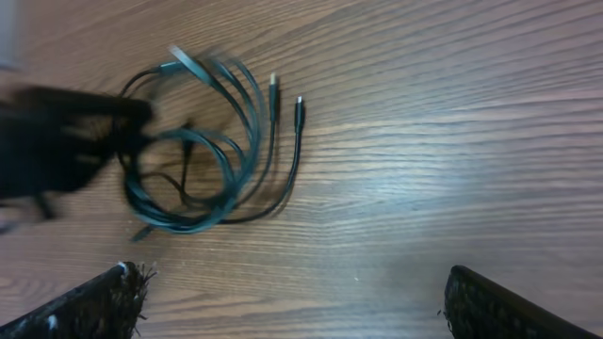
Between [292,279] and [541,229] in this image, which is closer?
[541,229]

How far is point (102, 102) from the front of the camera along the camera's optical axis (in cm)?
21.6

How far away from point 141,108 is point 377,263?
23.4 cm

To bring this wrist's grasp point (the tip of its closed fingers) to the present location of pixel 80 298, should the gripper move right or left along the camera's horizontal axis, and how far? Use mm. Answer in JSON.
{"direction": "left", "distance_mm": 49}

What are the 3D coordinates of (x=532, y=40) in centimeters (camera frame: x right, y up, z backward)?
(18.5, 10.1, -24.0)

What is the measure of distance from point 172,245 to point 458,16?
372 millimetres

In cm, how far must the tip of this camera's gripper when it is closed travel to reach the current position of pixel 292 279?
21.3

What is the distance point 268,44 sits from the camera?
333 millimetres

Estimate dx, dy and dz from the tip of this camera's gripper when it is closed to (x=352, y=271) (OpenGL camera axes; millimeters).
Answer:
(49, -58, -179)

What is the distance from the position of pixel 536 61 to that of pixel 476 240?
14.8cm

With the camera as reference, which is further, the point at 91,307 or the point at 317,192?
the point at 317,192

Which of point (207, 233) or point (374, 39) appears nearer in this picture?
point (374, 39)

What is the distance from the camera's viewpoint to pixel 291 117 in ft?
1.027

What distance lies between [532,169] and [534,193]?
0.018 metres

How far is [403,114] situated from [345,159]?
0.215ft

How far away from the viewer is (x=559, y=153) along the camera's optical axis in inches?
8.89

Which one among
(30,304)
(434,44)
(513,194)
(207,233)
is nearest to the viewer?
(513,194)

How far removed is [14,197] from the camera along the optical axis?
7.37 inches

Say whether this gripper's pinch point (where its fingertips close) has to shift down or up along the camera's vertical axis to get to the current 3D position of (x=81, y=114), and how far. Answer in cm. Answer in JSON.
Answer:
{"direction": "up", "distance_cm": 7.1}

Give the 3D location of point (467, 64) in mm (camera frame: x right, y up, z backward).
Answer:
(143, 87, -256)

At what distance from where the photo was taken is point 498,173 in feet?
0.784

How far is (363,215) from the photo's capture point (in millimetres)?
276

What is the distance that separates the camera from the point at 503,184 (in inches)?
9.34

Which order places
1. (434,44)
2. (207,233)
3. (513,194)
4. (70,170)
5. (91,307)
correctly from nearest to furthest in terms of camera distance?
1. (91,307)
2. (70,170)
3. (513,194)
4. (434,44)
5. (207,233)

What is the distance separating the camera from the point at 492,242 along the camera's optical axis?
9.29 inches

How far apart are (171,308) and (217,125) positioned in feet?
0.702

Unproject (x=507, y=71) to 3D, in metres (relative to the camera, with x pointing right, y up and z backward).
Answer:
(0.168, 0.078, -0.244)
